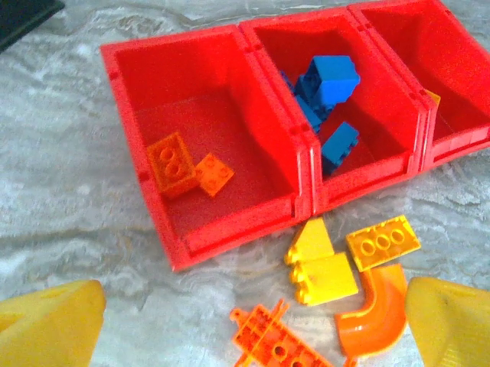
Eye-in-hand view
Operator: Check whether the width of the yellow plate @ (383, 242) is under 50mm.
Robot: Yes.
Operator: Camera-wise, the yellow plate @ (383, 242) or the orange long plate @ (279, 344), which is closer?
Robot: The orange long plate.
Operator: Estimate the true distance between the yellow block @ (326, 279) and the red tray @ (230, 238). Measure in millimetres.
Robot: Around 81mm.
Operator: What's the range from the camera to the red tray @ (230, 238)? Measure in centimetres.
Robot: Around 23.2cm.
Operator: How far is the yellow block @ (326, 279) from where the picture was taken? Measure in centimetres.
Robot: Around 23.2cm.
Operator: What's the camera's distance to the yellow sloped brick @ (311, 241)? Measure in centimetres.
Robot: Around 24.3cm.
